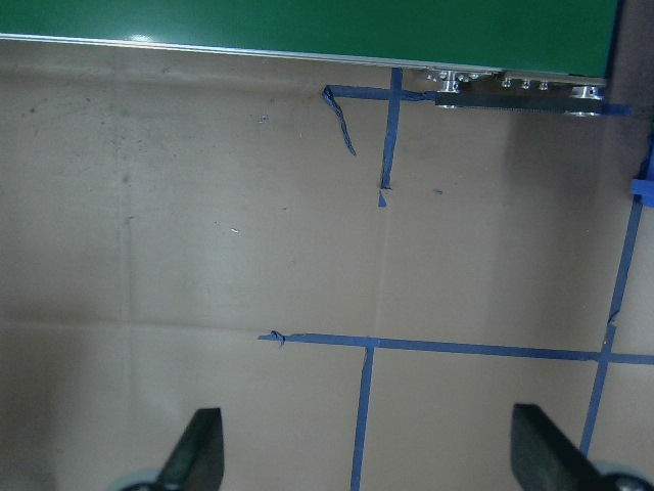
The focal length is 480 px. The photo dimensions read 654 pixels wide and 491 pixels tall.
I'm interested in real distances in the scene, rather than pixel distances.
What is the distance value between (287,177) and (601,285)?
12.82 inches

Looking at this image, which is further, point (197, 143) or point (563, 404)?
point (563, 404)

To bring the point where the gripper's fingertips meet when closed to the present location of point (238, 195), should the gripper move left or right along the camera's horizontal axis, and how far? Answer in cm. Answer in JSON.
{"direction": "left", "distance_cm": 9.8}

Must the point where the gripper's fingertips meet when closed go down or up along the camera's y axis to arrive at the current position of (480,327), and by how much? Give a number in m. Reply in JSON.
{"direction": "down", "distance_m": 0.025}

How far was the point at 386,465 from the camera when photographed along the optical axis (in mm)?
514

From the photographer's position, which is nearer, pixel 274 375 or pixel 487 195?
pixel 487 195

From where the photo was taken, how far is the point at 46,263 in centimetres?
46.7

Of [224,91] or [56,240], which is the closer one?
[224,91]

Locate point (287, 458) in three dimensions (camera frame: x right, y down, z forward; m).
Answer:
(-0.045, 0.230, 0.513)

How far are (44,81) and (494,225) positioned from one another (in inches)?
17.19

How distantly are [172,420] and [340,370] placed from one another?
188 millimetres

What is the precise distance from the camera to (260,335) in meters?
0.482

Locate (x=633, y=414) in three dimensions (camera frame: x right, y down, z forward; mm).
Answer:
(321, 179, 499)

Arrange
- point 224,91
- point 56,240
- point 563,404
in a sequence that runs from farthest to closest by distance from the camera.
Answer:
1. point 563,404
2. point 56,240
3. point 224,91

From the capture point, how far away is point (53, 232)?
0.460 meters

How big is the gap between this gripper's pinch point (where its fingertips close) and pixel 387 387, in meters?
0.348

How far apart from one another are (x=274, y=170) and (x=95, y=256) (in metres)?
0.196

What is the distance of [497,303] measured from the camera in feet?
1.552

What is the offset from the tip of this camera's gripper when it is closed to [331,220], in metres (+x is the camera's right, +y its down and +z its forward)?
(-0.009, -0.082, 0.296)

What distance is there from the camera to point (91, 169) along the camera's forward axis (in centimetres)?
44.6

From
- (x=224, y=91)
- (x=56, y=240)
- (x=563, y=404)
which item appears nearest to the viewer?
(x=224, y=91)

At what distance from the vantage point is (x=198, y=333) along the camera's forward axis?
48.2cm

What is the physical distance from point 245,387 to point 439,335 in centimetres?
20.7

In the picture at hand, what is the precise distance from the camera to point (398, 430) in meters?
0.504

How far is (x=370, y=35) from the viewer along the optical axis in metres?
0.351

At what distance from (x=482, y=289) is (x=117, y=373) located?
1.257ft

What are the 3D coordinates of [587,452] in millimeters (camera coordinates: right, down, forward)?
(278, 223, 509)
